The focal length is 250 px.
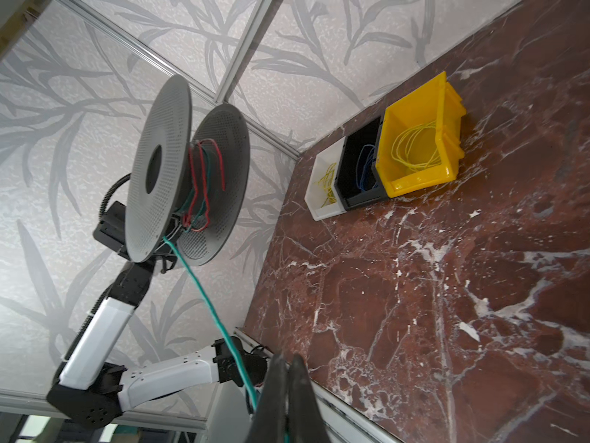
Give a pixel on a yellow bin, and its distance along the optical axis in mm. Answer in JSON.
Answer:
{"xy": [422, 141], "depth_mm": 513}

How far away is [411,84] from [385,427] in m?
0.68

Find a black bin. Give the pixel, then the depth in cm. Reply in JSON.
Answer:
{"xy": [362, 168], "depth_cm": 63.7}

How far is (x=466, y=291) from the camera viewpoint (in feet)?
1.16

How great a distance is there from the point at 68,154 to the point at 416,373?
101.9cm

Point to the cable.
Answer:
(204,295)

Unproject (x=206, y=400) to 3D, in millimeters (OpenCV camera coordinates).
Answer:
(-308, 580, 846)

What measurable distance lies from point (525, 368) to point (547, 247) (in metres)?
0.13

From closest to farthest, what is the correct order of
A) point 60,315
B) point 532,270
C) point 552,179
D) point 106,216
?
point 532,270 < point 552,179 < point 106,216 < point 60,315

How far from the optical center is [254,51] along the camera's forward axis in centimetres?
76.5

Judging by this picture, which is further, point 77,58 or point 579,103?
point 77,58

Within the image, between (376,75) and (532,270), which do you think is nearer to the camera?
(532,270)

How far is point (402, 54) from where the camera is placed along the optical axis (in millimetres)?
651

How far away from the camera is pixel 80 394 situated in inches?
16.74

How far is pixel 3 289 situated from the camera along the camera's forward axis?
0.62 m

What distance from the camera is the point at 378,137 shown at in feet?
1.70

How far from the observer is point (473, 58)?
507 mm

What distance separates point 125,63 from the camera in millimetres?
844

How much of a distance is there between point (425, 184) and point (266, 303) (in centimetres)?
57.6

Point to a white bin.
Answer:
[326, 184]

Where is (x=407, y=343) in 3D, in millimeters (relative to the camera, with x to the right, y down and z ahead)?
(171, 175, 388)
